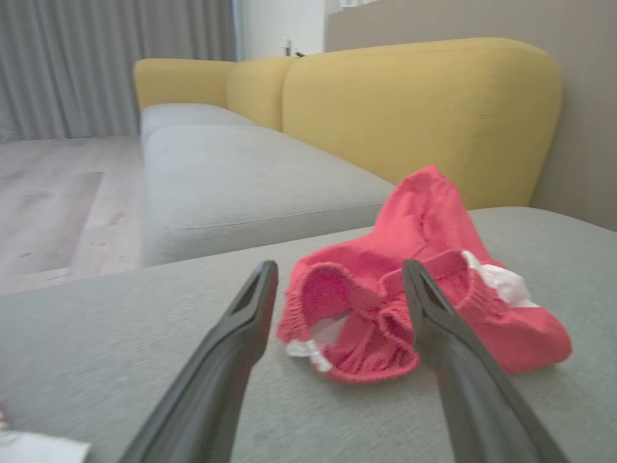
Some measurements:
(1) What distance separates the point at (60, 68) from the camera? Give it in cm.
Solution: 275.8
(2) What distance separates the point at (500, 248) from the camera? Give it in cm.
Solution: 37.2
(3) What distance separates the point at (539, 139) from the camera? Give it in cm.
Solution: 70.1
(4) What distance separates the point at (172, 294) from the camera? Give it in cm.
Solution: 29.0
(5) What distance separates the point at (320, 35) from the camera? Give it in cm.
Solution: 173.7
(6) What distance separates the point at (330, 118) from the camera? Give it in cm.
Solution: 114.9
